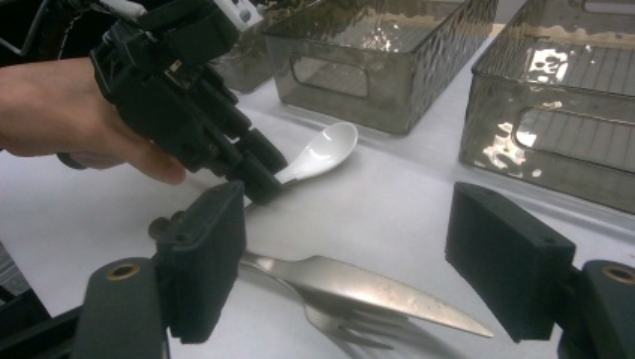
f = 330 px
Input: Of the steel knife located at 375,292 and the white ceramic spoon located at 322,150, which lies nearer to the camera?
Output: steel knife
Input: what depth is the spot at pixel 336,190 at
Use m.
Output: 0.254
Input: Camera distance of the fork located at 345,326? Use m.
Output: 0.178
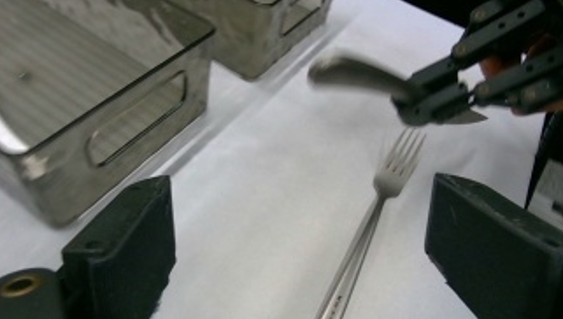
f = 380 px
Input: Of the metal fork located at 365,242 and the spot at pixel 78,169, which lies nearer to the camera?
Output: spot at pixel 78,169
Input: what depth is the spot at pixel 542,316 at
Use m.
Output: 0.068
Input: Camera distance of the spot at pixel 407,88? Use m.
Output: 0.233
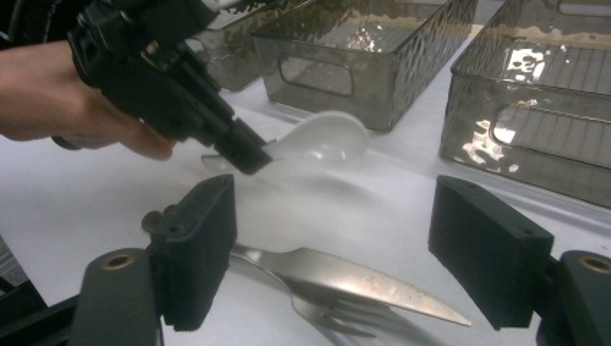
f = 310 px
Input: Of the spot at pixel 594,313 and the spot at pixel 532,159, which lies nearer to the camera?
Output: spot at pixel 594,313
Input: what depth is the knife located at 360,277 at
Use m.
Output: 0.191
Input: Camera distance of the spot at pixel 610,195? Use m.
Output: 0.194
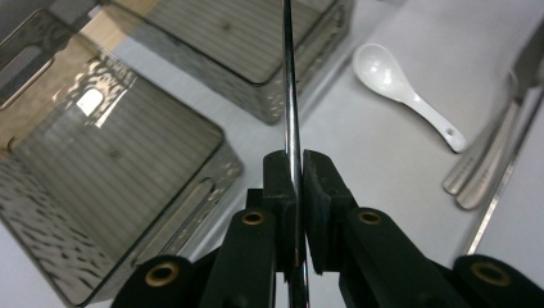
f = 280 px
Input: what depth is the white spoon located at 406,96 at
Use m.
Output: 0.272
Input: Camera distance of the spot at pixel 180,231? Use m.
Output: 0.230
